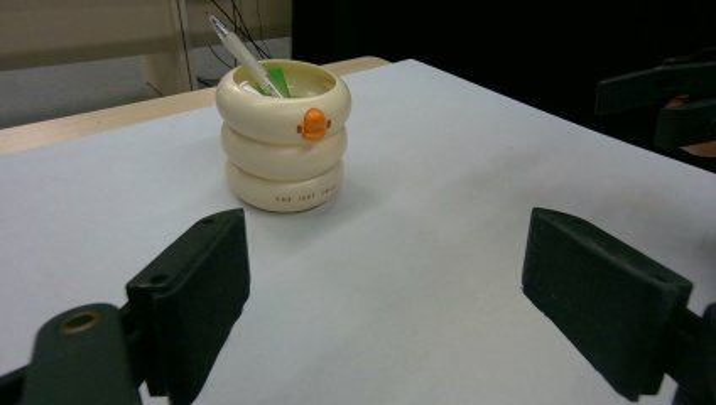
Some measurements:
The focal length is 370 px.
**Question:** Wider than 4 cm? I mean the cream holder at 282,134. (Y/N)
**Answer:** Y

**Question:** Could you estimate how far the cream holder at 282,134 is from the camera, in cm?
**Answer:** 25.1 cm

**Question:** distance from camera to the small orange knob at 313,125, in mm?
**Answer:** 249 mm

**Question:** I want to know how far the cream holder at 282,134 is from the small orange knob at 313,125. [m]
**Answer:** 0.022 m

